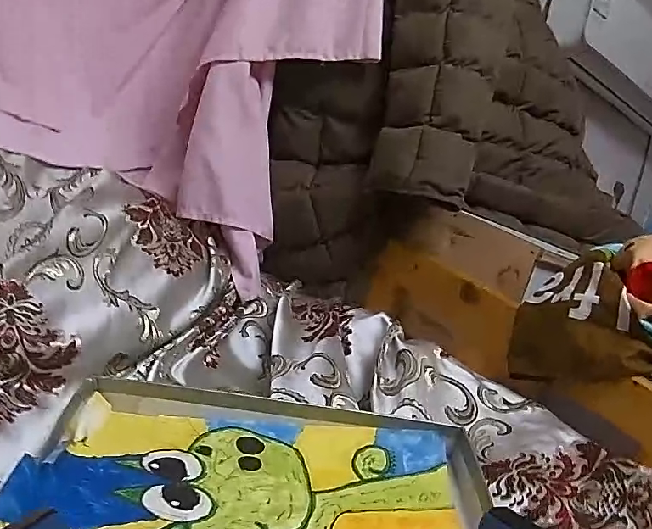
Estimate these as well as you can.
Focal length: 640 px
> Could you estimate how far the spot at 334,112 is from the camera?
~0.912 m
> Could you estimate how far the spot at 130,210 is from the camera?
~0.747 m
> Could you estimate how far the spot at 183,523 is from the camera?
~0.439 m
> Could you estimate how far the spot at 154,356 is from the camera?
~0.662 m
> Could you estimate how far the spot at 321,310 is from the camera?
~0.822 m
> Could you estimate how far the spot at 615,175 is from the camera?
~2.037 m
